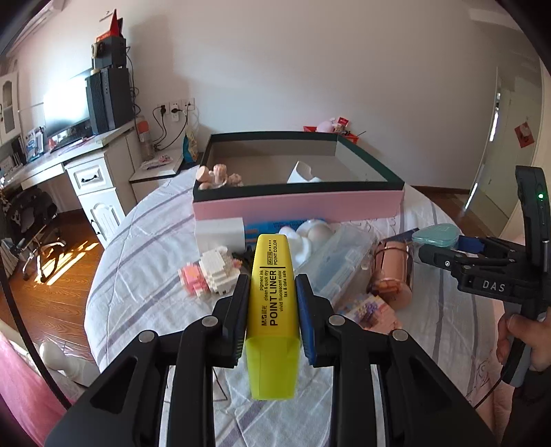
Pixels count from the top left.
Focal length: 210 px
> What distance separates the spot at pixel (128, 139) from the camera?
0.923 m
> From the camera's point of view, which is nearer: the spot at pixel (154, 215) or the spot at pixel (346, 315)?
the spot at pixel (346, 315)
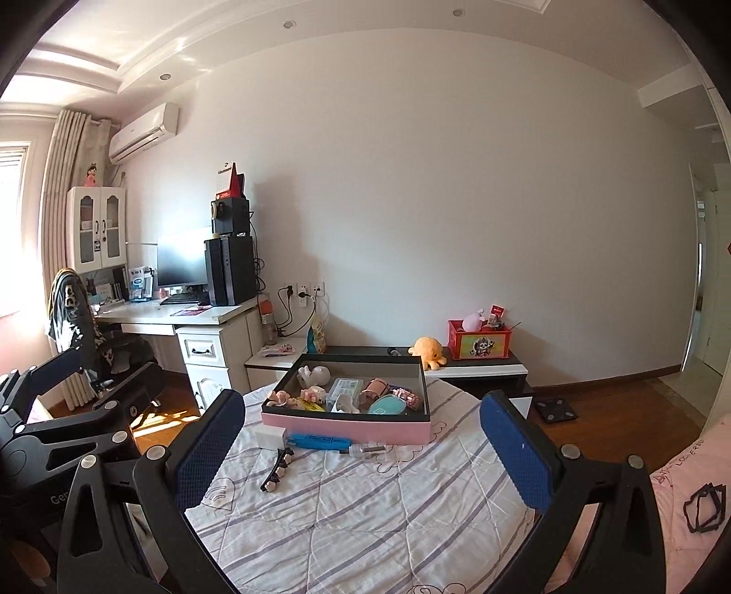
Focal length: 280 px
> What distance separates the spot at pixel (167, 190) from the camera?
1.623 m
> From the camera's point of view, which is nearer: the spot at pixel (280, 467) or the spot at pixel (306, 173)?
the spot at pixel (280, 467)
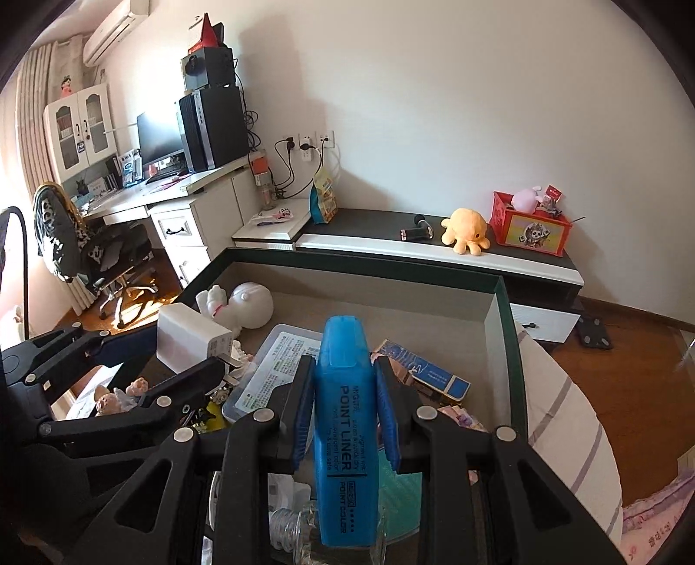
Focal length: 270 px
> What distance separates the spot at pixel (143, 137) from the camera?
1.047 m
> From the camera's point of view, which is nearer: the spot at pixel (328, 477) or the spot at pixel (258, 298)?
the spot at pixel (328, 477)
